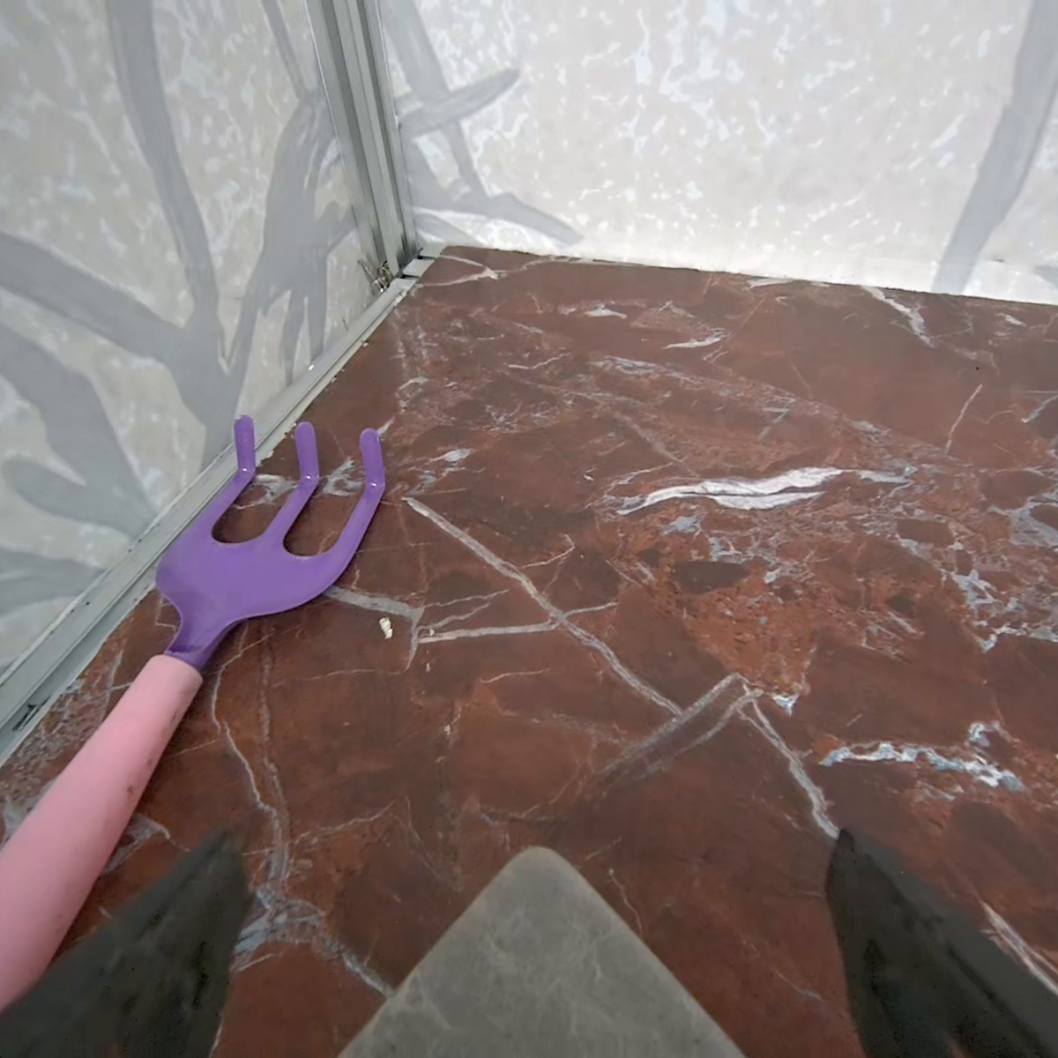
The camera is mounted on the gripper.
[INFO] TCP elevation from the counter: 76 mm.
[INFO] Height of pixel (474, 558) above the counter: 0 mm.
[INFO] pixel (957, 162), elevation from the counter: 55 mm.
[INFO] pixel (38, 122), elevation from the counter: 116 mm.
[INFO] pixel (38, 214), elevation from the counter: 90 mm.
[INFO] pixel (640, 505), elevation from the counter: 0 mm.
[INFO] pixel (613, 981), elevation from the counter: 35 mm.
